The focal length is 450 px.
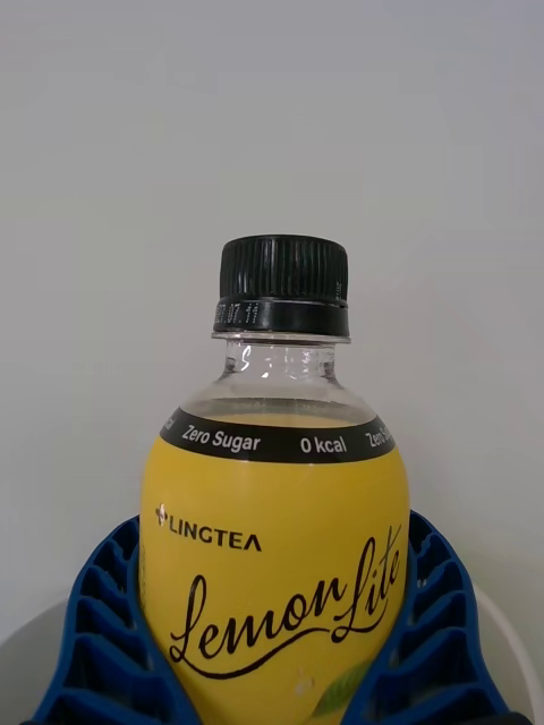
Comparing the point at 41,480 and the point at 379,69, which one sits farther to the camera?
the point at 41,480

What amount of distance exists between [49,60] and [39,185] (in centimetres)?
8.9

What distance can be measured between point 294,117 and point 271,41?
5.9 centimetres

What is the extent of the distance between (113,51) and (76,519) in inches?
13.72

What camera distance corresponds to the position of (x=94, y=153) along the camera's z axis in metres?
0.316

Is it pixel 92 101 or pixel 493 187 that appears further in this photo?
pixel 92 101

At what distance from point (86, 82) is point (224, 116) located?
0.341ft

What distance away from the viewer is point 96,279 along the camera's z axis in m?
0.322

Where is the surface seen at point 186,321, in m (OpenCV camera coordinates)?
(-0.060, -0.030, 0.316)

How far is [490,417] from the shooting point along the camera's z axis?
0.267 metres

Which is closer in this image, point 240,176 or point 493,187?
point 493,187

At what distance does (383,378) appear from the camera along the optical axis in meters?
0.276

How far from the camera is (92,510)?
33.6 centimetres

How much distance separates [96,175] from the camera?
316 millimetres

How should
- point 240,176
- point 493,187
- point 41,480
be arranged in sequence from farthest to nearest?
point 41,480 > point 240,176 > point 493,187

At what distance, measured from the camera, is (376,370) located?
10.88 inches

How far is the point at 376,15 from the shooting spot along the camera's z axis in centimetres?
30.5

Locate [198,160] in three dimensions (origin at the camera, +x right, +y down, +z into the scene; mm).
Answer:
(-50, -143, 311)

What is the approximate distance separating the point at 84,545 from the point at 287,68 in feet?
1.275

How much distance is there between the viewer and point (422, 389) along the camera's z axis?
0.272 m

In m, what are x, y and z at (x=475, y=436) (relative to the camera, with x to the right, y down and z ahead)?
(0.125, 0.045, 0.269)

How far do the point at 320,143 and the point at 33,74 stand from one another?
8.40 inches

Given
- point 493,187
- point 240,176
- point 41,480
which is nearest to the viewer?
point 493,187
